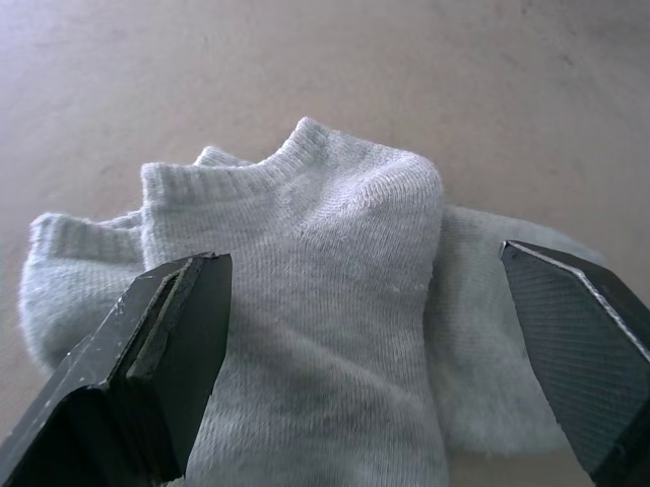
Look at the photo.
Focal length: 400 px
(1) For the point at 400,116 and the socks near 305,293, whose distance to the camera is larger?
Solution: The point at 400,116
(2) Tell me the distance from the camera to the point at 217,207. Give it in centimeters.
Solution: 12.1 cm
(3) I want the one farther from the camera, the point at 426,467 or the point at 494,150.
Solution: The point at 494,150
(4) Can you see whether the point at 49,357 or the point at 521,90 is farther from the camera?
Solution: The point at 521,90
